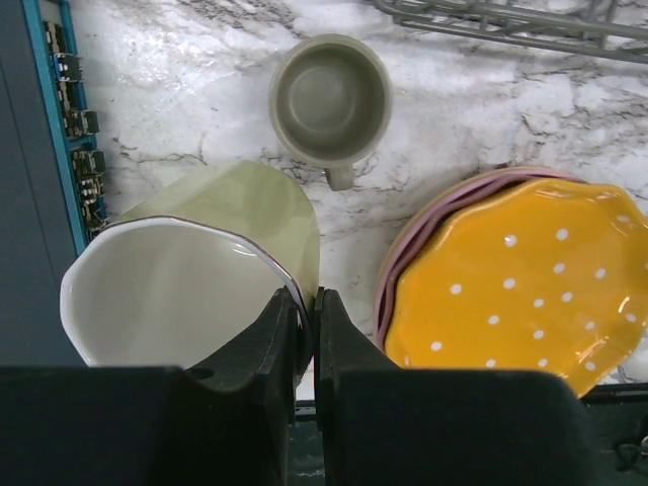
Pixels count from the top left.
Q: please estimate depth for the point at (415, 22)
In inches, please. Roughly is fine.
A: 10 inches.
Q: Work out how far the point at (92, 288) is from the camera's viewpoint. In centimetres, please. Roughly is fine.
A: 13 centimetres.
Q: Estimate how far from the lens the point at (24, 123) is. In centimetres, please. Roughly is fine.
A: 21 centimetres.
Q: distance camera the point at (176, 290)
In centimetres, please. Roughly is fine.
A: 17 centimetres.
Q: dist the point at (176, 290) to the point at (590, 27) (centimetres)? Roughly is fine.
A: 30 centimetres.
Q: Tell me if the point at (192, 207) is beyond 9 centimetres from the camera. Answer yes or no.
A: Yes.
